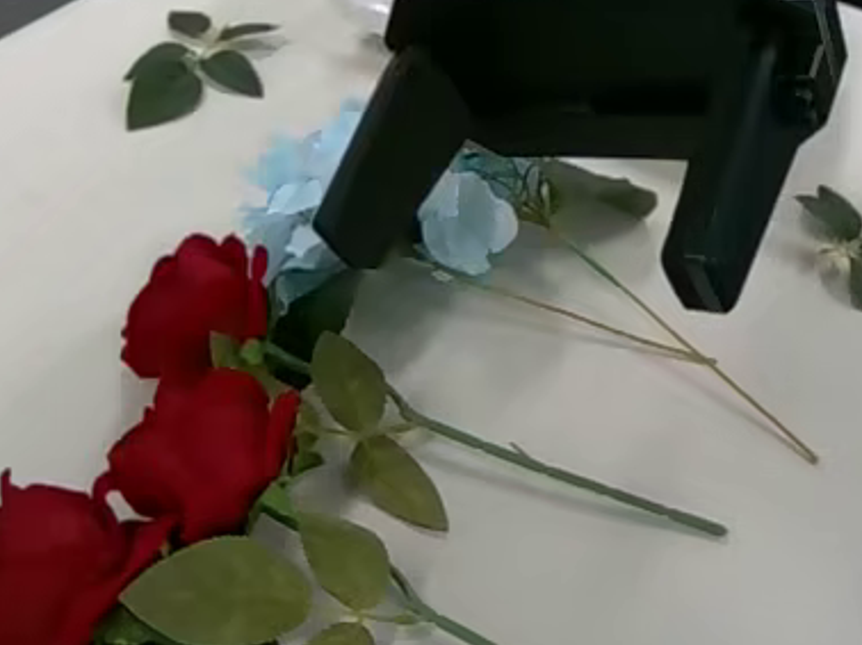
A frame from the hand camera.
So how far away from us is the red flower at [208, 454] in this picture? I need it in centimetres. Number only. 35.8
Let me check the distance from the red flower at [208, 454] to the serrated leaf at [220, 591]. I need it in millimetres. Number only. 53
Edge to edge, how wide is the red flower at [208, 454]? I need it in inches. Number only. 2.3
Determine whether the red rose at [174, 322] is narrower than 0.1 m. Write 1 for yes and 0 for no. 1
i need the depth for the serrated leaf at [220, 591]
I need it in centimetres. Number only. 34.7
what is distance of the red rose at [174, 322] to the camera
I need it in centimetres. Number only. 40.4
